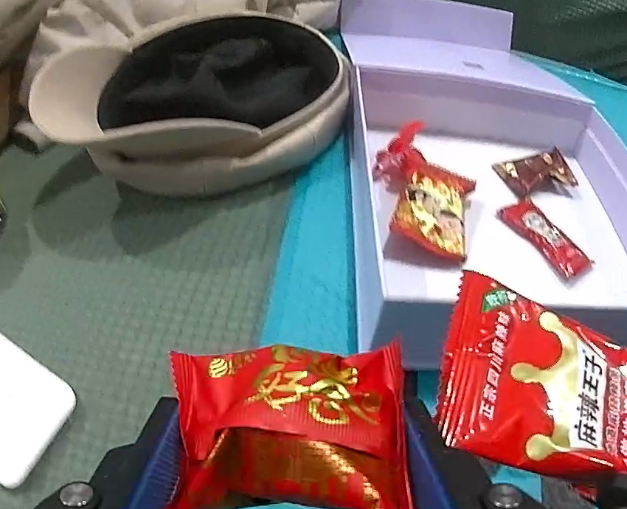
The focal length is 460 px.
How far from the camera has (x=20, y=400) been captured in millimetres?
205

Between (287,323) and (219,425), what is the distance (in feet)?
0.511

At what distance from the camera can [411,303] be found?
0.624ft

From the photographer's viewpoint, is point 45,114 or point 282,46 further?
point 282,46

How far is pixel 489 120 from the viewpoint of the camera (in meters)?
0.358

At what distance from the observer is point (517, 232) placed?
0.299 meters

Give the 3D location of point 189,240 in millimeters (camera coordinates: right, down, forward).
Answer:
(-81, -10, 292)

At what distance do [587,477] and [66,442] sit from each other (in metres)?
0.235

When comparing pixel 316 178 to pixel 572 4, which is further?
pixel 572 4

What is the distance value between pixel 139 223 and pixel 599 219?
354mm

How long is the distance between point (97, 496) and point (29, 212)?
31.7 cm

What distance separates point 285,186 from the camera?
1.075 feet

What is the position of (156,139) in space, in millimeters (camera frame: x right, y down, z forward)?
(-95, -71, 260)

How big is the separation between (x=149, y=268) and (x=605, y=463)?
26.3 cm

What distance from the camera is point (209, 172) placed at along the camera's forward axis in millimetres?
294

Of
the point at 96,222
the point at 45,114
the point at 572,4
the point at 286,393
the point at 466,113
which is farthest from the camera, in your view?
the point at 572,4

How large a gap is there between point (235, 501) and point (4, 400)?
0.192 meters

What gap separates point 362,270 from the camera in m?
0.248

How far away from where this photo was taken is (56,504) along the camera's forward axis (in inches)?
2.53

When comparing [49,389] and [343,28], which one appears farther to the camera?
[343,28]

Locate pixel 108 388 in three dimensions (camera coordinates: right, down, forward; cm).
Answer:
(-11.2, 7.2, 22.2)

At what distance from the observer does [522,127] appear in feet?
1.179

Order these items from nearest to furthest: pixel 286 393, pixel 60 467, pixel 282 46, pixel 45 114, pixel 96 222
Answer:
pixel 286 393 → pixel 60 467 → pixel 45 114 → pixel 96 222 → pixel 282 46
